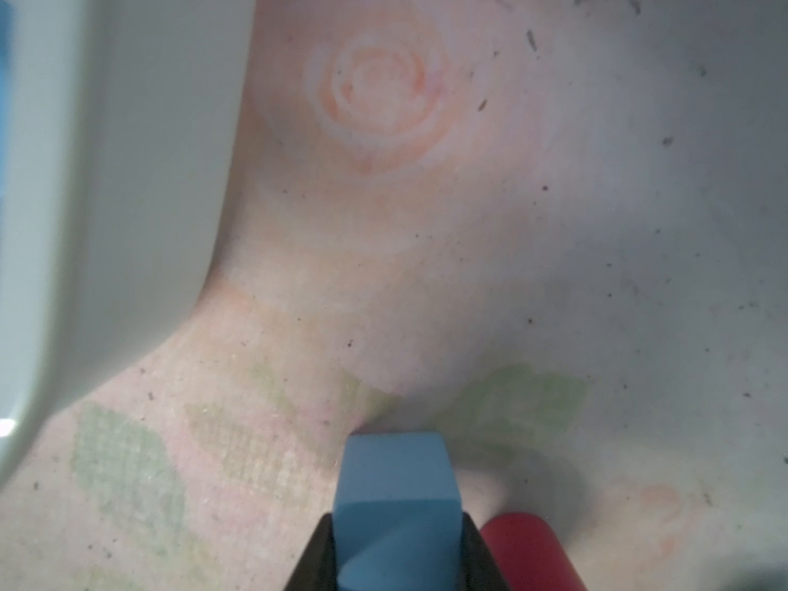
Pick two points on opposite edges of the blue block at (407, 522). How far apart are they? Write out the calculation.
Physical size ≈ 2.9 cm
Edges: (334, 525), (462, 520)
Size in the image = √((462 − 334)² + (525 − 520)²) = 128 px
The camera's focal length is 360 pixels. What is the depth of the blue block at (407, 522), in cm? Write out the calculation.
Depth = focal length × physical size ÷ size in the image = 360 × 2.9 ÷ 128 = 8.2 cm
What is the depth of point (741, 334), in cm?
10.8
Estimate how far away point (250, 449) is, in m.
0.11
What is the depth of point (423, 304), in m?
0.10
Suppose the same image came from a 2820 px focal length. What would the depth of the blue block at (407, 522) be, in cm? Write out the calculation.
Depth = focal length × physical size ÷ size in the image = 2820 × 2.9 ÷ 128 = 63.9 cm
